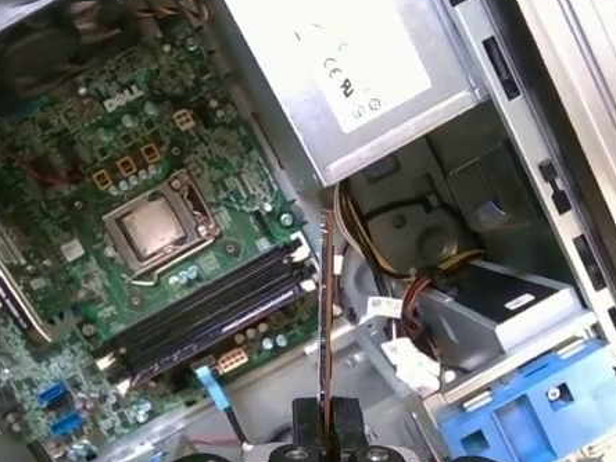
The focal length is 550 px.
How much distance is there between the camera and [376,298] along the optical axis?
14.40 inches

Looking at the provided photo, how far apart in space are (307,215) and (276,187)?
0.031m

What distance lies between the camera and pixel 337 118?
0.237 m

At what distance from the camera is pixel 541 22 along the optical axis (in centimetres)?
39.4

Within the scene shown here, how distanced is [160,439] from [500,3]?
1.136 ft

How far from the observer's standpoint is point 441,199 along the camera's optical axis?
399mm

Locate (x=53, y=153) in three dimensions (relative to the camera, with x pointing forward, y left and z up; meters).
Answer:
(0.361, 0.170, 0.052)

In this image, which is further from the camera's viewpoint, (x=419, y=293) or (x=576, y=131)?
(x=419, y=293)

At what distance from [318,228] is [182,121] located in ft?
0.383

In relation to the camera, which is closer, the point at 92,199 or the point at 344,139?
the point at 344,139

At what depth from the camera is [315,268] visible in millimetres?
369

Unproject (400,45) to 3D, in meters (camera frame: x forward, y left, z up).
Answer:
(0.238, -0.038, 0.077)

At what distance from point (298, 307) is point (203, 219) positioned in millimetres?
90

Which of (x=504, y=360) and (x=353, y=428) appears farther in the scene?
(x=504, y=360)

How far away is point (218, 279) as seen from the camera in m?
0.370

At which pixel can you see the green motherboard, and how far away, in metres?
(74, 171), 0.360 metres

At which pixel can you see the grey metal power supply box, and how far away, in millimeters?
(358,54), 236 millimeters

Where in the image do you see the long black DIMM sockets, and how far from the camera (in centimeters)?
(210, 317), 37.0 centimeters

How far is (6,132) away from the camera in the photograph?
35.7 cm

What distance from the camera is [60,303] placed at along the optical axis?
330mm
